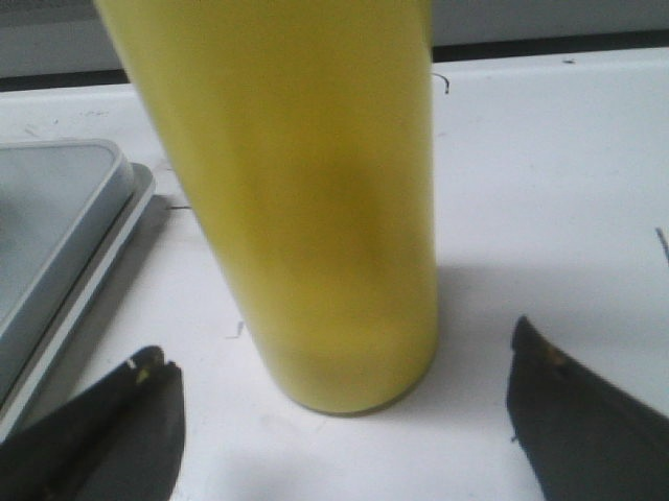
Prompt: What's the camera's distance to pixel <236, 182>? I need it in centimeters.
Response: 10.0 cm

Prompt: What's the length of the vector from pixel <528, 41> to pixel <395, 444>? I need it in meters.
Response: 0.254 m

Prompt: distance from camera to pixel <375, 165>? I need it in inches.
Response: 4.1 in

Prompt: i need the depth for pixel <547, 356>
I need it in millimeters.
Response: 100 mm

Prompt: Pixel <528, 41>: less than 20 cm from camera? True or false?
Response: false

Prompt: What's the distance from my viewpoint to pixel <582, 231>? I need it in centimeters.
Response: 20.5 cm

